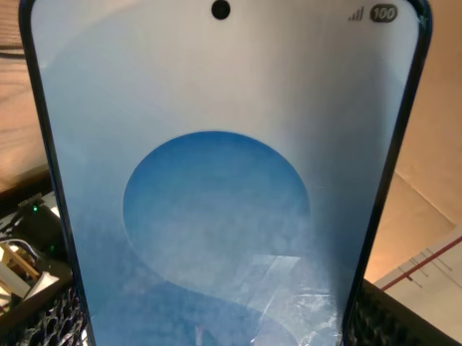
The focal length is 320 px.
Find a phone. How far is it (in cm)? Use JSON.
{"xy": [225, 104], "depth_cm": 6.8}
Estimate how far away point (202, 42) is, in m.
0.06
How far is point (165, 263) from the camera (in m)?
0.09
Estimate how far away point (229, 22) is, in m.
0.06
